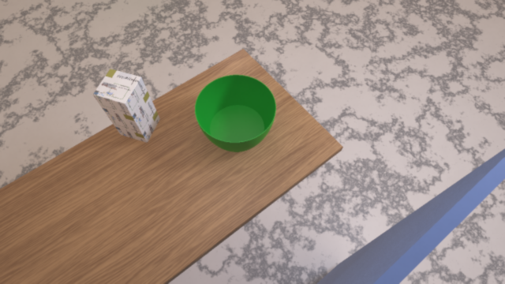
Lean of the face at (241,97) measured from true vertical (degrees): 20 degrees
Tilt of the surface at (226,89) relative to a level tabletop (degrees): 77 degrees
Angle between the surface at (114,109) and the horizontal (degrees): 90 degrees
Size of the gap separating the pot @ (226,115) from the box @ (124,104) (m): 0.13 m
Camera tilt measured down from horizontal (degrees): 62 degrees
